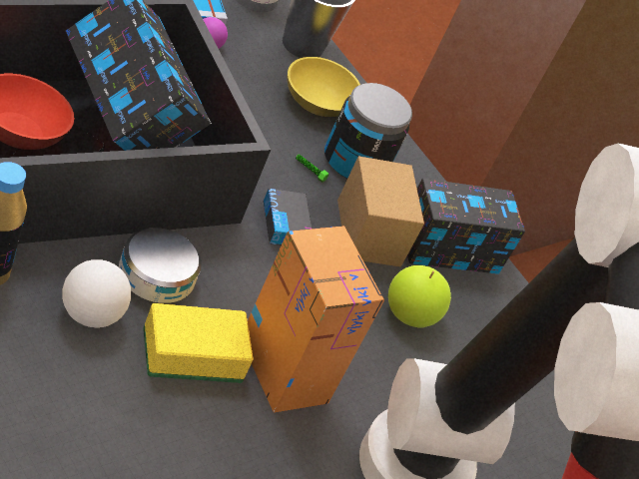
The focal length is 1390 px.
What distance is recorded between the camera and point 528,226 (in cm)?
306.1

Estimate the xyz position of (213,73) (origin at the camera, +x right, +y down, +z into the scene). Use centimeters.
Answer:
(-12.3, -19.2, 160.8)

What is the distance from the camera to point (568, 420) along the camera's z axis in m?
0.96

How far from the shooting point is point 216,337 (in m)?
1.42

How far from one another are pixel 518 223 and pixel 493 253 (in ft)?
0.16

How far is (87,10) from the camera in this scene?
5.260 ft

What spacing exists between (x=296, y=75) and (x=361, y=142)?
18.2 cm

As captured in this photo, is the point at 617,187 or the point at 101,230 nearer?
the point at 617,187

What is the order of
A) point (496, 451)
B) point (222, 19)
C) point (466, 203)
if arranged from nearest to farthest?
point (496, 451), point (466, 203), point (222, 19)

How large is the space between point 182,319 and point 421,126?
1.54 m

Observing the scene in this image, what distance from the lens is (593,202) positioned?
1042mm

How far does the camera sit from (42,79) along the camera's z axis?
1658 millimetres

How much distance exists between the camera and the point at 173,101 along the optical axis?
1.47 m

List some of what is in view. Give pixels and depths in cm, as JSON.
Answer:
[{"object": "can", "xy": [160, 264], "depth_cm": 147.5}, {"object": "box", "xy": [137, 77], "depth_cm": 150.5}]

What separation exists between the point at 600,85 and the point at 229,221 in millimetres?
1352

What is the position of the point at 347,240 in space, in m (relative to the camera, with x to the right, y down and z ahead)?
(0.028, 0.002, 1.389)

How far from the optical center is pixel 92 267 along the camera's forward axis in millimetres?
1398

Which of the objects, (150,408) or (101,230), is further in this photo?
(101,230)
